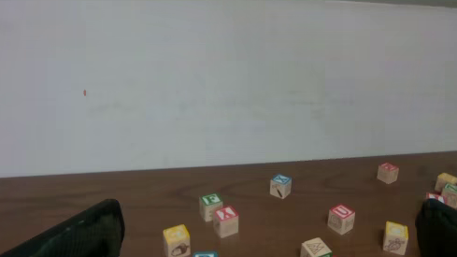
State the distance between the gripper fingertips and the cube near (177, 236). Use centimeters. Leave out the unit.
36.6
